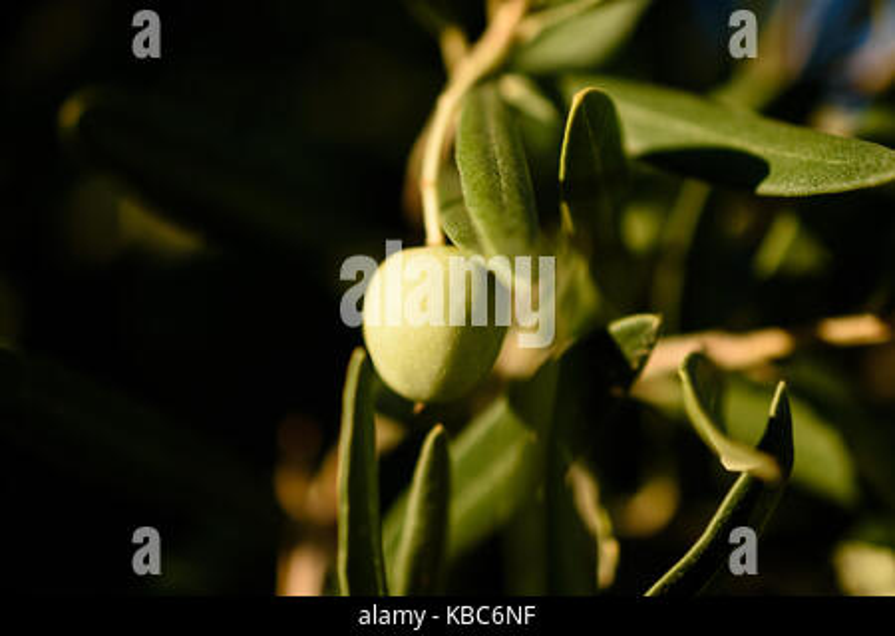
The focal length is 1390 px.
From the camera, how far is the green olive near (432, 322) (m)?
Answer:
0.167 m
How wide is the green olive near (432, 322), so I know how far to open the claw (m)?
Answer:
0.016 m
